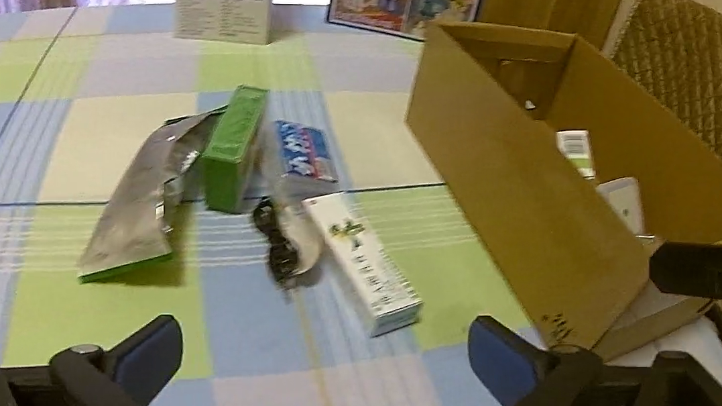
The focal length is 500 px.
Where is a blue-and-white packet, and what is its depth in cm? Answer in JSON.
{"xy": [306, 154], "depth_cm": 43.6}
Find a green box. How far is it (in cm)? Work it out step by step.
Position in the image: (236, 150)
Endpoints: (207, 143), (252, 152)
Span in pixels = √((252 - 207)² + (152 - 143)²) = 46 px
Actual span ≈ 3.8 cm
Distance = focal length · actual span / span in pixels = 500 · 3.8 / 46 = 41.3 cm
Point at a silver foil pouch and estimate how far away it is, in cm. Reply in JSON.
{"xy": [135, 204], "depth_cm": 34.6}
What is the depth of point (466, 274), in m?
0.409
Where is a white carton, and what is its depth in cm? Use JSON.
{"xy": [367, 274], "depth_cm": 35.8}
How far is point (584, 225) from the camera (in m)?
0.307
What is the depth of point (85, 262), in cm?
34.5
